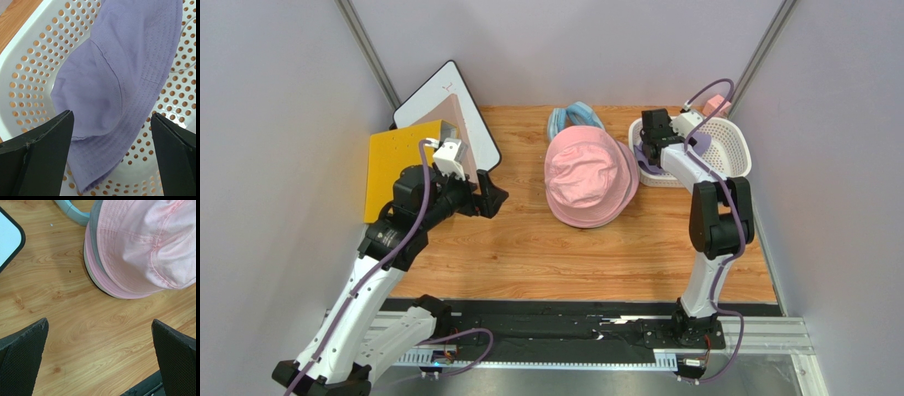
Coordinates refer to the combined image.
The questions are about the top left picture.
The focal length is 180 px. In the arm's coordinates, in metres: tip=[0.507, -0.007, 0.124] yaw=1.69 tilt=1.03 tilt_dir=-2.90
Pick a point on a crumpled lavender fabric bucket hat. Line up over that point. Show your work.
Crumpled lavender fabric bucket hat: pixel (120, 82)
Going straight down, the gripper lands at: (118, 118)
Error right in the picture: about 0.003 m
Error up in the picture: about 0.037 m
Picture right, in the arm's axes = (cos(yaw), sin(yaw)) = (cos(1.69), sin(1.69)) = (-0.119, 0.993)
Picture up, in the arm's axes = (-sin(yaw), cos(yaw)) = (-0.993, -0.119)
Move = error right * picture right + error up * picture up = 0.003 * (-0.119, 0.993) + 0.037 * (-0.993, -0.119) = (-0.037, -0.001) m
Goal = tip + move = (0.507, -0.007) + (-0.037, -0.001) = (0.470, -0.008) m
Distance to move = sqrt((-0.037)^2 + (-0.001)^2) = 0.037 m
Lined up before moving (within 0.02 m)? 0.037 >= 0.02, so no
